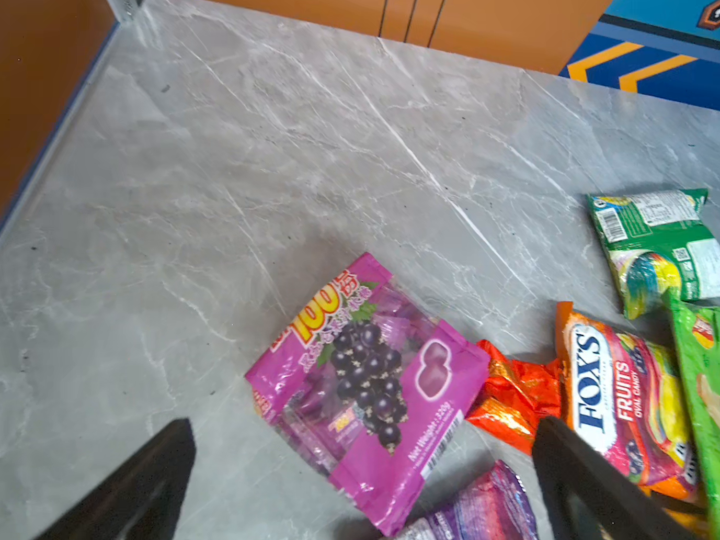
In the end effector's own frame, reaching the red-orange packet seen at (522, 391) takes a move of 14 cm right, 16 cm down and 15 cm forward.
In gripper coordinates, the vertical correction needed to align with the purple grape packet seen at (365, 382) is 11 cm down.
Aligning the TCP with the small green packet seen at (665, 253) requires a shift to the right.
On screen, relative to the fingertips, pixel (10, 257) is higher.
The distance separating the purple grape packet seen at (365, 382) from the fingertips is 16 cm.
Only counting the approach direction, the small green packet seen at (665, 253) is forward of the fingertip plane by 26 cm.
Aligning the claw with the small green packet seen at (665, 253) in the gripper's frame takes 32 cm right and 9 cm down.
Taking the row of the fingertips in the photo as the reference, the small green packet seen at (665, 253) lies above it.
